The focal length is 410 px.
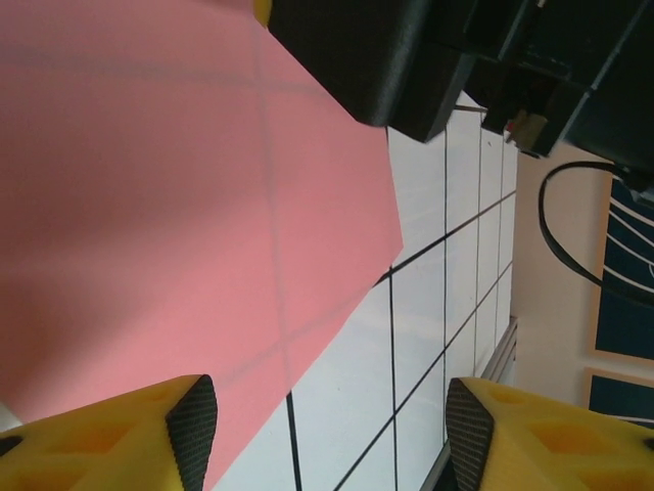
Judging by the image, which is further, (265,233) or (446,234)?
(446,234)

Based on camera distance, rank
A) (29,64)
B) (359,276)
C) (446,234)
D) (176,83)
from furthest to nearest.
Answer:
(446,234) > (359,276) > (176,83) > (29,64)

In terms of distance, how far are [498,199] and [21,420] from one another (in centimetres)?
47.5

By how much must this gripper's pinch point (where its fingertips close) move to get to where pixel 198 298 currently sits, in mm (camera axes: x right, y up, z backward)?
(-42, 18, -37)

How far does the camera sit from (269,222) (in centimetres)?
15.4

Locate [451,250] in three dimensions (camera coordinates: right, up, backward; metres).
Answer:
(0.106, -0.002, -0.341)

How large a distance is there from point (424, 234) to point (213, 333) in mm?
189

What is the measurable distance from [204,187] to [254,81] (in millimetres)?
44

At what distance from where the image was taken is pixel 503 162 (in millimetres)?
476

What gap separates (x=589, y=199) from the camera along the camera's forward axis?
0.568 meters

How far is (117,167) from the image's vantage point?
10.5cm

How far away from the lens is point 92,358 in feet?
0.340

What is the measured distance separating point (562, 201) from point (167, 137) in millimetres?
613

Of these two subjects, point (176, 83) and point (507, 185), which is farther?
point (507, 185)

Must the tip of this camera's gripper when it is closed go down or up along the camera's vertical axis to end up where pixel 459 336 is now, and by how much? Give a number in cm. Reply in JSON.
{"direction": "down", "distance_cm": 5.0}

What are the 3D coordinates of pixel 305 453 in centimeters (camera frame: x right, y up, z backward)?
(-0.9, -9.6, -18.7)

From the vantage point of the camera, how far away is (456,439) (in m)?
0.088

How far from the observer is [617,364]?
599mm

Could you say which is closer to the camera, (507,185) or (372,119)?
(372,119)

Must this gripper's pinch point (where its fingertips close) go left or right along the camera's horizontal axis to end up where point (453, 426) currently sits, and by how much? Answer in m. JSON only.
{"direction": "right", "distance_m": 0.027}

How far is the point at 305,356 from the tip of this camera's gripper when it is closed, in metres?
0.090

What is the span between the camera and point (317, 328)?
0.615ft

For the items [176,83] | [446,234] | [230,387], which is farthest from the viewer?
[446,234]

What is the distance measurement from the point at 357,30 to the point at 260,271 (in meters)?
0.093

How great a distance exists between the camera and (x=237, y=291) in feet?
0.473

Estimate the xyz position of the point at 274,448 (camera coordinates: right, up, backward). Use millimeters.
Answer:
(-21, -84, -168)
